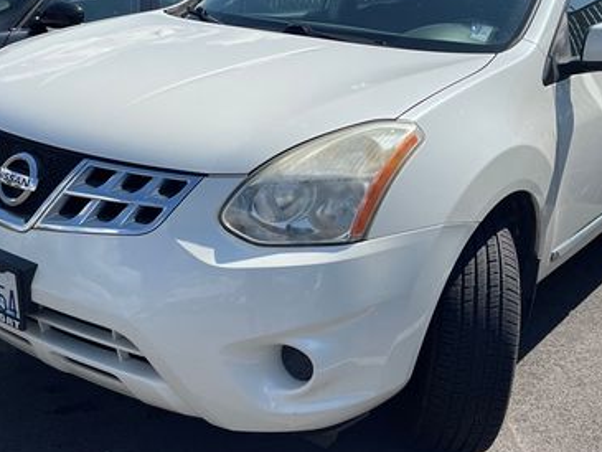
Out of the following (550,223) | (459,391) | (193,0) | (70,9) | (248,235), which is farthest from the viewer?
(70,9)

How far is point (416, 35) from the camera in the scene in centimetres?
298

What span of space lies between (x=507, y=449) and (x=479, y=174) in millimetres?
1061

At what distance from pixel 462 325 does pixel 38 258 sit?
116cm

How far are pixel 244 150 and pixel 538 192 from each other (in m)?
1.10

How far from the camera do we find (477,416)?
2486 millimetres

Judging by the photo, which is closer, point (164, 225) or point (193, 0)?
point (164, 225)

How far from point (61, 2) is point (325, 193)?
10.6 ft

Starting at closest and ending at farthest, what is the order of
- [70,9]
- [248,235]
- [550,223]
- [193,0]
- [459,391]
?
[248,235] → [459,391] → [550,223] → [193,0] → [70,9]

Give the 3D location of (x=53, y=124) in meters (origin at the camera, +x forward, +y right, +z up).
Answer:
(2.27, -0.67, 0.28)

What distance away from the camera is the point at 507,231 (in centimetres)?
257

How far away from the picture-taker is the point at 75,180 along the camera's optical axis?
85.4 inches

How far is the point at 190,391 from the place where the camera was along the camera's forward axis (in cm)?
208

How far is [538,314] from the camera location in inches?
154

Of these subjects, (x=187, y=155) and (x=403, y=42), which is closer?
(x=187, y=155)

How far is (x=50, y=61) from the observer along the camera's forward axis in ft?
8.87

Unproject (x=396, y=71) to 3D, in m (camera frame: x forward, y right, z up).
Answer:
(2.55, 0.30, 0.48)

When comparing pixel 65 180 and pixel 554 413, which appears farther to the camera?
pixel 554 413

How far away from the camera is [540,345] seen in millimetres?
3609

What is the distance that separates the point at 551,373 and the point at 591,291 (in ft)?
3.35

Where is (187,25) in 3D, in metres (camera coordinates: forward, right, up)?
(3.20, -0.44, 0.78)

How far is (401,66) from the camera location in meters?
2.60

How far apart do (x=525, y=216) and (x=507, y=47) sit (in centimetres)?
58
